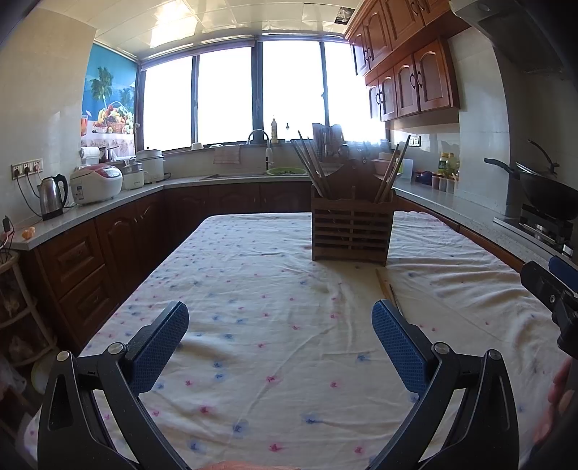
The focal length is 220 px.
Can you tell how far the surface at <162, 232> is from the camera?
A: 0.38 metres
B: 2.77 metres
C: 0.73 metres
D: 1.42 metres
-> D
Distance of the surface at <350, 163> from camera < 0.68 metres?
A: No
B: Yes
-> B
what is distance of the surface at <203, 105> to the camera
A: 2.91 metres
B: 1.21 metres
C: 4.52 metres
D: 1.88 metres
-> D
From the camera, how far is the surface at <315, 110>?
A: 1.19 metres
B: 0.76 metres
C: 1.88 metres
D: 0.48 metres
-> C
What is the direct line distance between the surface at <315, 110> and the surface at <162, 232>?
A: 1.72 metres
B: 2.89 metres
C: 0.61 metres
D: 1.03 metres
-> A
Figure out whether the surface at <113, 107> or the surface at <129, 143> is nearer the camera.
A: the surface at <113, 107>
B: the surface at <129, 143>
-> A
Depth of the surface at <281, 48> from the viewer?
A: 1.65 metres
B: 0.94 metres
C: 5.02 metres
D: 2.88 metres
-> A
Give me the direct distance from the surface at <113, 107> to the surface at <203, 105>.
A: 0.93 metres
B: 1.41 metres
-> A
